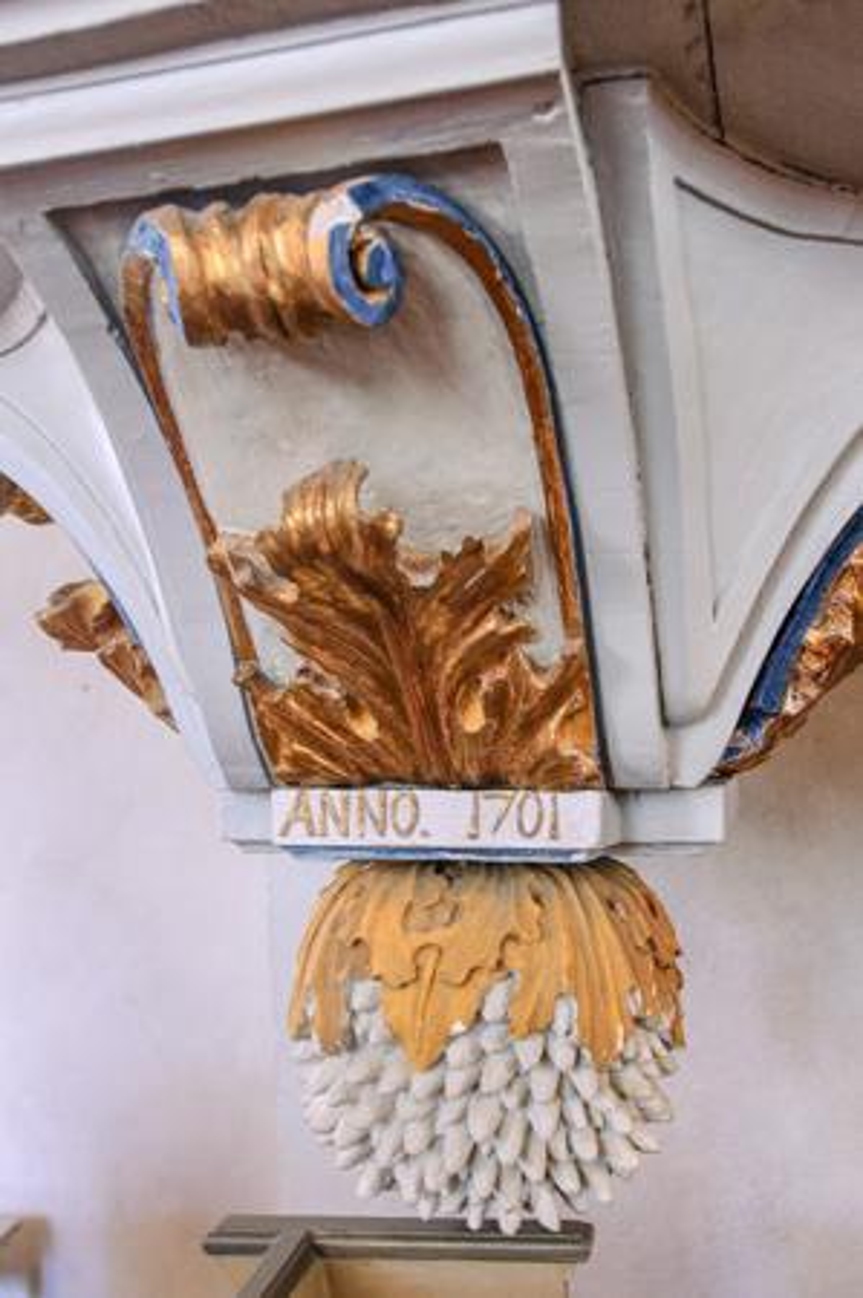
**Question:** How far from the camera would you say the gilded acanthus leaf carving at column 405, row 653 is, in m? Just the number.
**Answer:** 1.68

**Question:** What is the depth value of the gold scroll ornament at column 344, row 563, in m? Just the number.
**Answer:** 1.59

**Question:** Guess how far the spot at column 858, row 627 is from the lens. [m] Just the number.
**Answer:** 1.78

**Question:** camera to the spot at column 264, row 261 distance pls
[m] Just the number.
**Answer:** 1.44

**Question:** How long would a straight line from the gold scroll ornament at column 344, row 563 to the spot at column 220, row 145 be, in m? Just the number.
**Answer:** 0.29

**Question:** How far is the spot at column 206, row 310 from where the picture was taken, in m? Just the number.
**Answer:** 1.46

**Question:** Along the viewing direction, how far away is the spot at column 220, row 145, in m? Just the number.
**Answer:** 1.47

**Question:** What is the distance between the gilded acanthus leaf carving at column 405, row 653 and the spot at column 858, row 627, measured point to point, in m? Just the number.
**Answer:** 0.36

